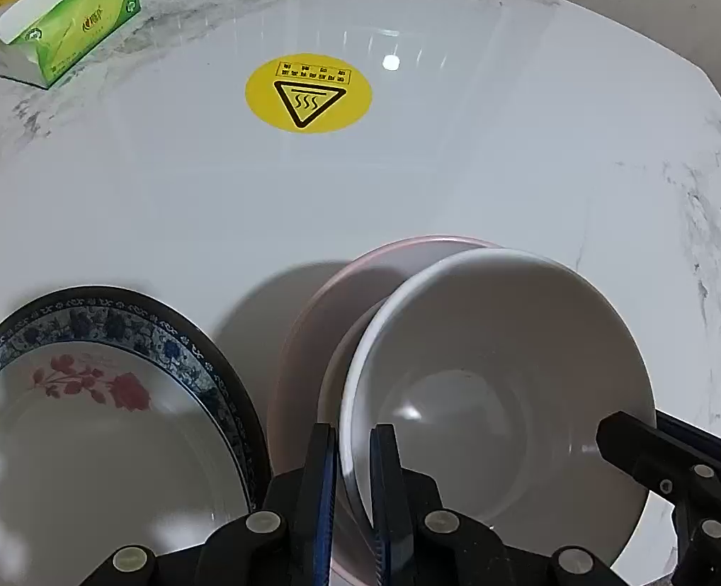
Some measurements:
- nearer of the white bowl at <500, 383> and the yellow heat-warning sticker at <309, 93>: white bowl
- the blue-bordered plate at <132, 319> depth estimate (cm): 20.4
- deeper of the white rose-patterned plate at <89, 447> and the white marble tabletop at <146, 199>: white marble tabletop
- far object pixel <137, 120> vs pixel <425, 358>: pixel <137, 120>
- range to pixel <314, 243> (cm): 26.4
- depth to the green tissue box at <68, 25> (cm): 26.2
